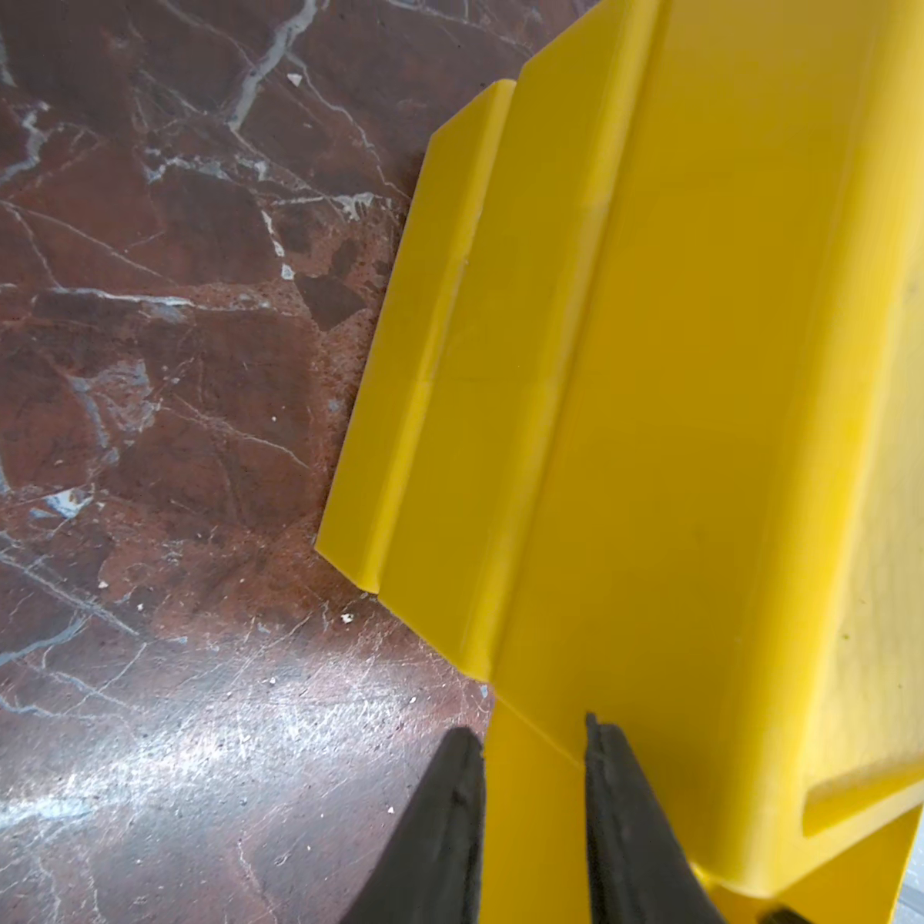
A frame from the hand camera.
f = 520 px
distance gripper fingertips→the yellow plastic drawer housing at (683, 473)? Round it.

I estimate 0.06 m.

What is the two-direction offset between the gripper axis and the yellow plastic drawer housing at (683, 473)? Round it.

Go 0.03 m right and 0.04 m up.

